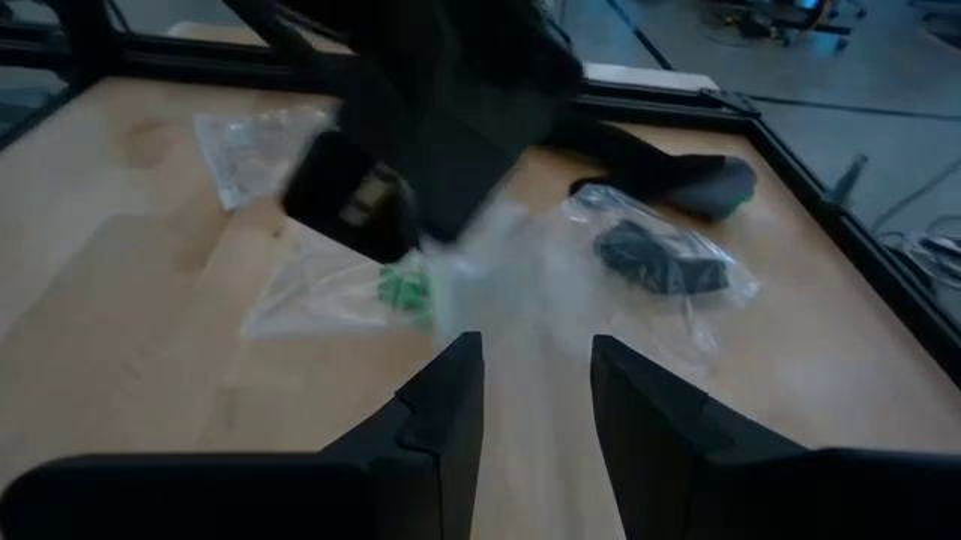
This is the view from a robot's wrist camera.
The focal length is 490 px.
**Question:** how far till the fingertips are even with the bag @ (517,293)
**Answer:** Around 21.5 centimeters forward.

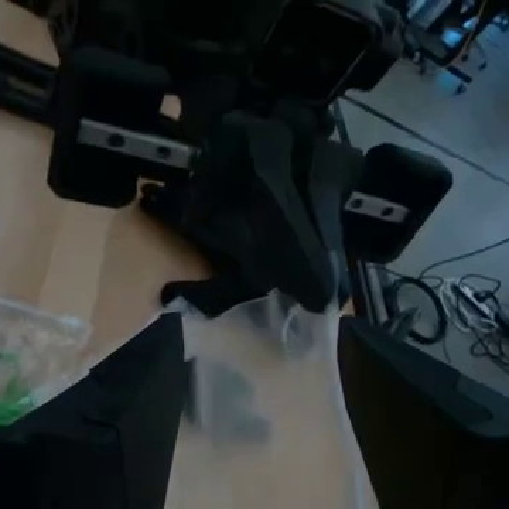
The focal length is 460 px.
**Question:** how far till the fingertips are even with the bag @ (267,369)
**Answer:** Around 27.2 centimeters forward.

